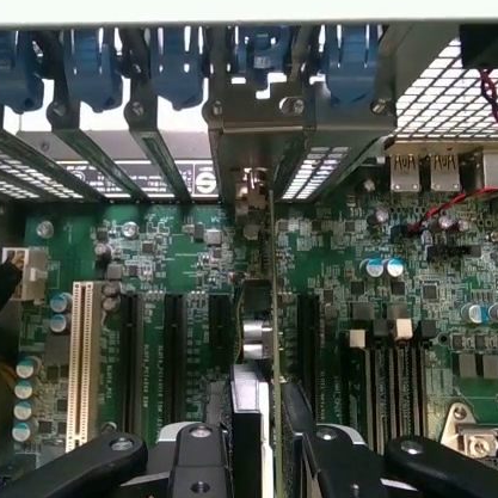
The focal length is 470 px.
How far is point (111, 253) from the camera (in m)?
0.23
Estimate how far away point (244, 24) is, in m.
0.08
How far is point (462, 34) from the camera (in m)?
0.10
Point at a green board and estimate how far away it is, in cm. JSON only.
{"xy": [158, 250], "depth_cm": 22.6}
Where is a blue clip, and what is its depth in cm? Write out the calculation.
Pixel: (182, 59)
Opposite edges: (152, 70), (201, 66)
Size in pixels = sqrt((201 - 152)**2 + (70 - 66)**2) = 49 px
Real size ~ 1.1 cm
Distance = focal length * real size / size in pixels = 470 * 1.1 / 49 = 10.6 cm
